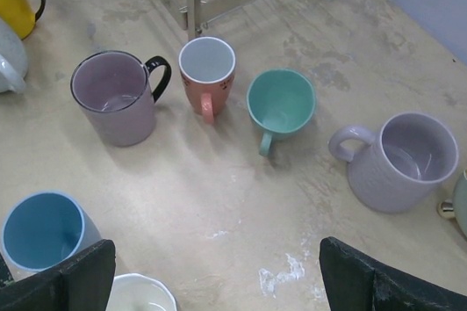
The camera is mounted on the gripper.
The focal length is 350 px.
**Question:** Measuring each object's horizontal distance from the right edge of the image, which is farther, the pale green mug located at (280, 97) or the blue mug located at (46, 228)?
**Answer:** the blue mug

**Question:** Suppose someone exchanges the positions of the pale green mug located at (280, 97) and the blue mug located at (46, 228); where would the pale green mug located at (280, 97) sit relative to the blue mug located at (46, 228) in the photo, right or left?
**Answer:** left

